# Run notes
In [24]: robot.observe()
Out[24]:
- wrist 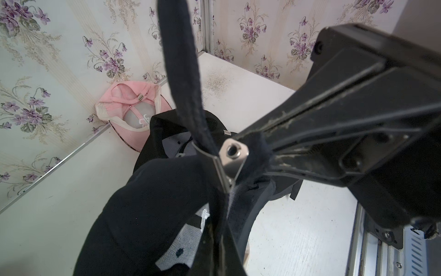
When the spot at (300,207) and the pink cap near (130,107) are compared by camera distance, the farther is the pink cap near (130,107).
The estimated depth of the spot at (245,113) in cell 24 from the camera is 538 mm.
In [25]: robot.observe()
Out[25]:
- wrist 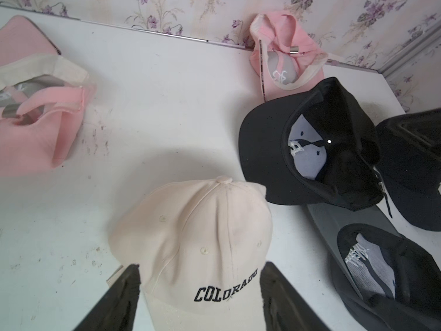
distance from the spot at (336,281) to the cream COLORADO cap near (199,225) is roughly 250 mm
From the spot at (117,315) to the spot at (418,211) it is 606 mm.
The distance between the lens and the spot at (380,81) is 671 mm.
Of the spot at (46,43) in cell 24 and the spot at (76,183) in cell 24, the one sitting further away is the spot at (76,183) in cell 24.
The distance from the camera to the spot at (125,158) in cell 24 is 443 mm.
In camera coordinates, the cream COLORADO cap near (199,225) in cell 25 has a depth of 202 mm.
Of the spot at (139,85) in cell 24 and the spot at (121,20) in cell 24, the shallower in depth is the spot at (121,20) in cell 24.
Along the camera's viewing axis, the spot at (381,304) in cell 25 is 289 mm out.
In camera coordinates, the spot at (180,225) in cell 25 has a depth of 209 mm.
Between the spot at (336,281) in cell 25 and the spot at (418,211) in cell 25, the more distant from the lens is the spot at (418,211) in cell 25.
